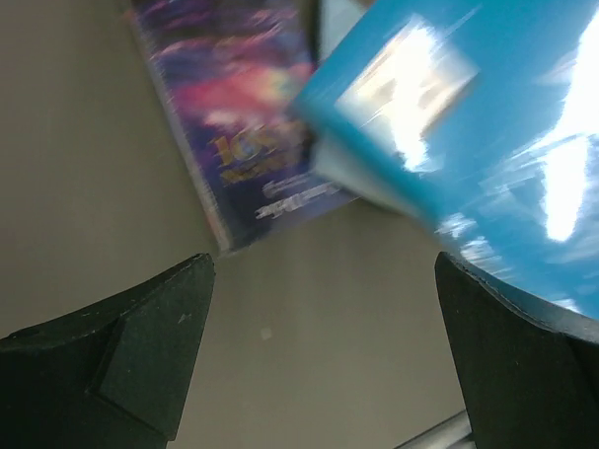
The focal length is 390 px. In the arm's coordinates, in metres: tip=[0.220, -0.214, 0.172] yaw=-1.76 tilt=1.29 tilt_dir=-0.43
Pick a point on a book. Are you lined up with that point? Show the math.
Book: at (224, 44)
Going straight down, the gripper lands at: (181, 296)
Offset right in the picture ≈ 0.000 m
Offset up in the picture ≈ 0.188 m
Picture right, in the arm's axes = (cos(yaw), sin(yaw)) = (cos(-1.76), sin(-1.76)) = (-0.188, -0.982)
Picture up, in the arm's axes = (-sin(yaw), cos(yaw)) = (0.982, -0.188)
Move = offset right × picture right + offset up × picture up = 0.000 × (-0.188, -0.982) + 0.188 × (0.982, -0.188) = (0.185, -0.035) m
New position = tip + move = (0.220, -0.214) + (0.185, -0.035) = (0.405, -0.249) m
Distance to move = √(0.185² + (-0.035)²) = 0.188 m
Lined up (within 0.02 m)? 0.188 ≥ 0.02, so no
